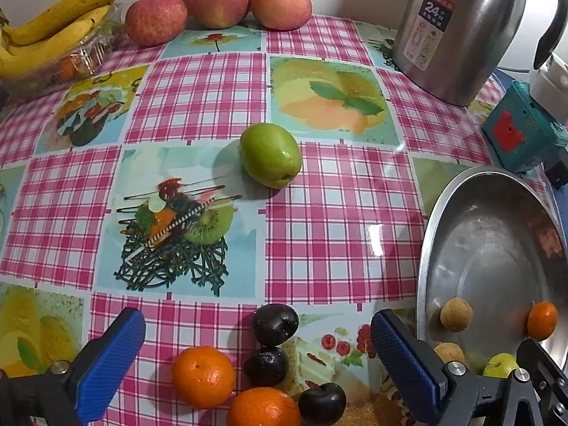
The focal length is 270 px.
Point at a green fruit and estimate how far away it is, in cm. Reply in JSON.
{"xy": [212, 224], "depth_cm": 18.3}
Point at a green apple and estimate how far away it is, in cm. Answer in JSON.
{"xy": [271, 158], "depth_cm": 16.4}
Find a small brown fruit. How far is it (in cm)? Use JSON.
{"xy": [455, 314], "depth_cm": 13.8}
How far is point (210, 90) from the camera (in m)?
0.224
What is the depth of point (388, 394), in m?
0.141
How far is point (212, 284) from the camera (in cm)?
16.9
